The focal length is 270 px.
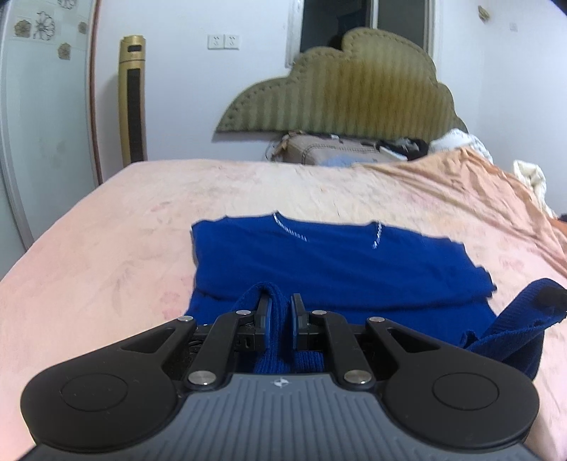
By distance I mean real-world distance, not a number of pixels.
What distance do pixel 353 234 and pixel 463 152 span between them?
713mm

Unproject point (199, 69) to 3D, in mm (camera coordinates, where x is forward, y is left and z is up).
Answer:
(1183, 436, 898)

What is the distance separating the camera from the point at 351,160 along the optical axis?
1029mm

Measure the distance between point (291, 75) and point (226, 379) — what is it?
155.3cm

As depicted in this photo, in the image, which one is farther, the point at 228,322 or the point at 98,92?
the point at 98,92

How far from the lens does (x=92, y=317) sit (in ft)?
0.755

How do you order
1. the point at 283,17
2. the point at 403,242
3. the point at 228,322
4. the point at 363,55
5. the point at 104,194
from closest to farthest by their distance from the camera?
1. the point at 228,322
2. the point at 403,242
3. the point at 104,194
4. the point at 283,17
5. the point at 363,55

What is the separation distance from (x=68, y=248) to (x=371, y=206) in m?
0.586

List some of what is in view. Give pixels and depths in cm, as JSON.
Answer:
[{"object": "pink bedspread", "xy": [106, 248], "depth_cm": 33.9}, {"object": "gold tower fan", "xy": [133, 99], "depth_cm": 96.2}, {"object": "olive padded headboard", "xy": [347, 103], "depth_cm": 145.2}, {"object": "blue knit sweater", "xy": [337, 262], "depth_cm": 35.1}, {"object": "pillow", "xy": [330, 153], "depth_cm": 110.2}]

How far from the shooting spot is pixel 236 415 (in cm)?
4.9

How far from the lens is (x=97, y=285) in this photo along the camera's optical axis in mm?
274

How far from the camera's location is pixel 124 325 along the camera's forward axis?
232mm

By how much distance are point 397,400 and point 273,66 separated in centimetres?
158.5

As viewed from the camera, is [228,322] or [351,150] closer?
[228,322]

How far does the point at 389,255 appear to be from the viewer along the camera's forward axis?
0.384m

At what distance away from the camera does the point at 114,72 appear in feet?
3.397

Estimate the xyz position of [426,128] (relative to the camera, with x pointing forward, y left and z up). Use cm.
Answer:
(168.2, -111.8, 82.1)

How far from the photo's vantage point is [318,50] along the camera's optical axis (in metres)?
1.243
